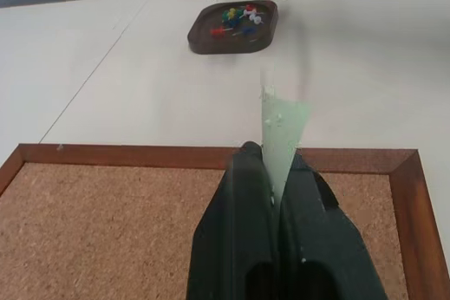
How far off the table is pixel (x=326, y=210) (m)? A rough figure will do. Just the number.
0.11

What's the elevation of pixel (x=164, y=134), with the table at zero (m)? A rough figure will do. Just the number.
0.00

